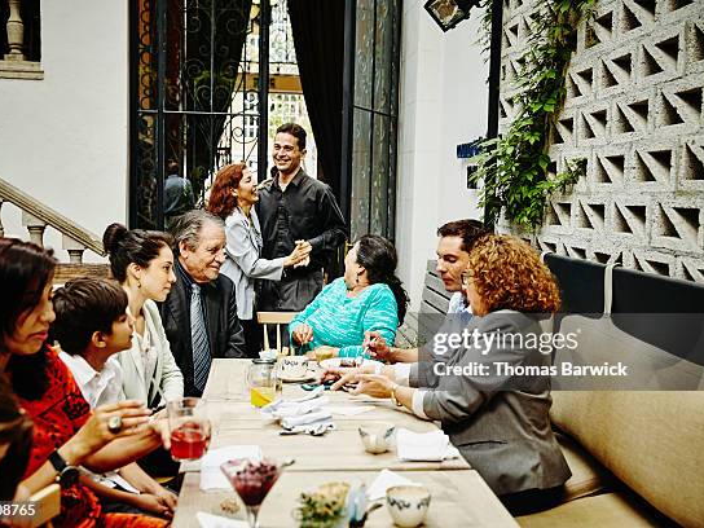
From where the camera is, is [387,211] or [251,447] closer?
[251,447]

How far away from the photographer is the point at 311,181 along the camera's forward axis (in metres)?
4.51

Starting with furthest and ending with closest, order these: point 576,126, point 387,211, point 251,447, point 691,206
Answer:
point 387,211, point 576,126, point 691,206, point 251,447

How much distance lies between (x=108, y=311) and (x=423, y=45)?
5.16 meters

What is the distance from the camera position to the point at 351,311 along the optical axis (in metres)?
3.48

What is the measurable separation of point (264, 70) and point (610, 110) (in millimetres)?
3143

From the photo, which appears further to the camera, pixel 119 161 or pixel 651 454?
pixel 119 161

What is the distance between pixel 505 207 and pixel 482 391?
6.32 ft

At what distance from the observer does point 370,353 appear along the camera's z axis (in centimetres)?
316

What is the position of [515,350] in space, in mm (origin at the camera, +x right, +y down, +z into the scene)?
(480, 253, 2302)

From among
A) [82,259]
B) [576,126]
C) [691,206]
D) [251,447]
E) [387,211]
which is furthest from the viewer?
[387,211]

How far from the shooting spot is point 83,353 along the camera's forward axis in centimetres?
226

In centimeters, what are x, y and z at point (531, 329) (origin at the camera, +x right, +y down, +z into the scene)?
(54, 20, 236)

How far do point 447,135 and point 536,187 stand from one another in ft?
9.77

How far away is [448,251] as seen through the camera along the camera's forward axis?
10.5 feet

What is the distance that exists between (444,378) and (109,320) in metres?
1.01

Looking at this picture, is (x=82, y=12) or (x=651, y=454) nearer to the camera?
(x=651, y=454)

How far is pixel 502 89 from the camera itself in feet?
13.6

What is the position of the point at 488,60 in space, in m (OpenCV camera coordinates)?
(0.80, -1.20, 4.60)

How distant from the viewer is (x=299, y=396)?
2.60 meters

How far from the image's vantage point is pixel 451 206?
6337mm

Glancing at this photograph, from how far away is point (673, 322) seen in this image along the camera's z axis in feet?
8.26

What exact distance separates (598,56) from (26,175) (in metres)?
4.57
